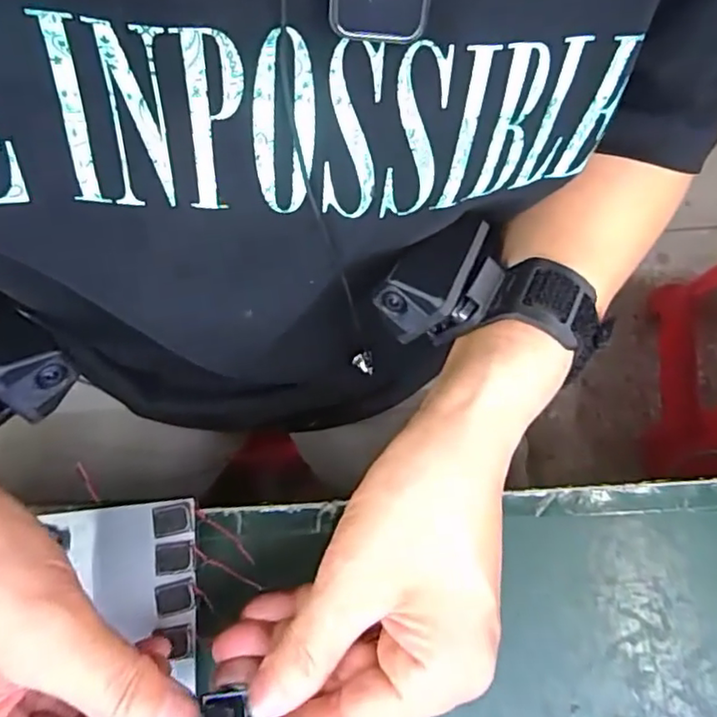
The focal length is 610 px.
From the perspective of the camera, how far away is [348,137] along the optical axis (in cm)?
18.9

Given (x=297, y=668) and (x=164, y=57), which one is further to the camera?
(x=297, y=668)

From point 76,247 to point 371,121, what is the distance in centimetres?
11.2

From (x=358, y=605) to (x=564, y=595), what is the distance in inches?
4.95

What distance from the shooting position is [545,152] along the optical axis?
0.221m

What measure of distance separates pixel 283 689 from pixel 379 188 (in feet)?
0.564

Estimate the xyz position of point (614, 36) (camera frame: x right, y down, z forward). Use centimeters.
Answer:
(8.4, -10.5, 18.6)

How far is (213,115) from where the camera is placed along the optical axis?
18.4cm

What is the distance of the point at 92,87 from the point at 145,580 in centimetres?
20.7

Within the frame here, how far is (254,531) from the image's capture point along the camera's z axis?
30.1cm

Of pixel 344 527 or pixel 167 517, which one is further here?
pixel 167 517

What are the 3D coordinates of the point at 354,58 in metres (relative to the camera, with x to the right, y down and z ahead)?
(-0.001, -0.089, 0.173)

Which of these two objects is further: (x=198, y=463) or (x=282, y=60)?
(x=198, y=463)

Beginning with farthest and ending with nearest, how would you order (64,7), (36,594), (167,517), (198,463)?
1. (198,463)
2. (167,517)
3. (36,594)
4. (64,7)

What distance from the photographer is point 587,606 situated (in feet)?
0.939

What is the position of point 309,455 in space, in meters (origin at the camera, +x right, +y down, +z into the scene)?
(-0.041, 0.081, 0.541)

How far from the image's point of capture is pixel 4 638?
19.2 cm

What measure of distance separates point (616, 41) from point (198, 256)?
0.534ft

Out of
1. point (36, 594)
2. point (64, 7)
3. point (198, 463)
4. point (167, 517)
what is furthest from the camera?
point (198, 463)

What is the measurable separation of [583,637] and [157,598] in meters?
0.190

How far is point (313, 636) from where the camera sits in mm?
214

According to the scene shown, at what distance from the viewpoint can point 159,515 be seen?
29.0 cm

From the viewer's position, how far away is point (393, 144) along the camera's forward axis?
190 mm
